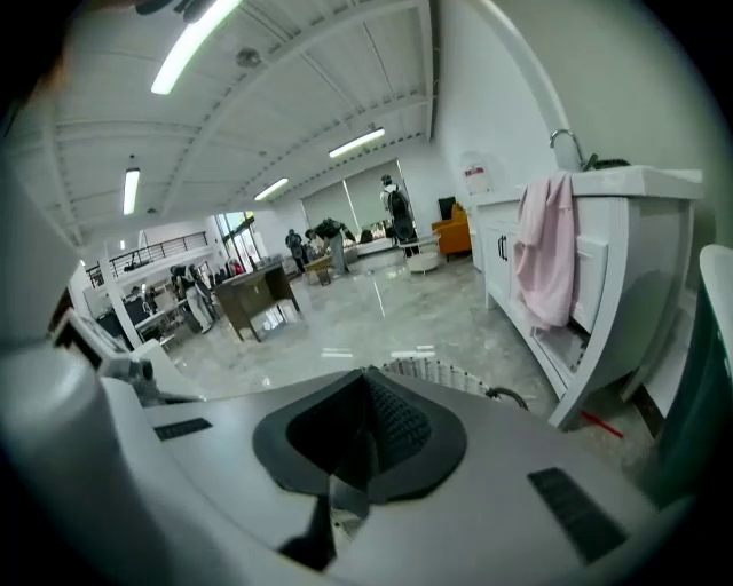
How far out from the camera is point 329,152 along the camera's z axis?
294.5cm

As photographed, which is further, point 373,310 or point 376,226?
point 376,226

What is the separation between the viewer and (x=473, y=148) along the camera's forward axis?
1.548 m

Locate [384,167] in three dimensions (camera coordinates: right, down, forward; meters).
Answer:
(0.530, -3.438, 4.344)

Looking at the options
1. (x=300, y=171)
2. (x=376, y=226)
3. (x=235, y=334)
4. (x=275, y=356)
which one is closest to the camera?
(x=275, y=356)

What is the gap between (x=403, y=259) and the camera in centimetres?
347.1

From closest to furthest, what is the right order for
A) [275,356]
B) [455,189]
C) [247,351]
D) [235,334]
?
[275,356]
[247,351]
[235,334]
[455,189]

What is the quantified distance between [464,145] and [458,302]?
2217mm

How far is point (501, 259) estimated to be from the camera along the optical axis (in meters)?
0.769

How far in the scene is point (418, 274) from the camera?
2375mm

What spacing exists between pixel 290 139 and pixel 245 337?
3.500 metres

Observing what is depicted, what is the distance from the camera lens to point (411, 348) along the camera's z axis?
1046 mm

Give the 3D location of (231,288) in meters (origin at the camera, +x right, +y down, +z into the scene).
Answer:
(-1.417, 0.012, 1.567)

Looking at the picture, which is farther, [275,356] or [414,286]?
[414,286]

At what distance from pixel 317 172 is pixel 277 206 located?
2.102 meters

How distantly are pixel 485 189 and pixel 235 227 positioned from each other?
666.6 cm

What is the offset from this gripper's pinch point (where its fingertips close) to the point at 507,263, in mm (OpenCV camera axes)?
(699, -170, 592)

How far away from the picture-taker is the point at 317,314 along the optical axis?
207.2 centimetres

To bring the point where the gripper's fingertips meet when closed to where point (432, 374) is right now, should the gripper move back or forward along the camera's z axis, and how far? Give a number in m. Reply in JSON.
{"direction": "forward", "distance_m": 0.312}

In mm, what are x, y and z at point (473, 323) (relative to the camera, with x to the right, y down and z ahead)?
(743, 245, 1066)

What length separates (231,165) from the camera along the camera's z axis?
7.943 ft

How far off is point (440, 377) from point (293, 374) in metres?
1.072

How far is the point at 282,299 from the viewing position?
7.669ft

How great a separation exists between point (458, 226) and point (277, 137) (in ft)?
11.174

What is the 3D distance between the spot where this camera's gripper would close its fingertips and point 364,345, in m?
1.177

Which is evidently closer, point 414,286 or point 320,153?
point 414,286

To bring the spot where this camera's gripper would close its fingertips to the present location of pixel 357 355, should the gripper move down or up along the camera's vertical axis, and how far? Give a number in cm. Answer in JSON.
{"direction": "down", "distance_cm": 41.1}
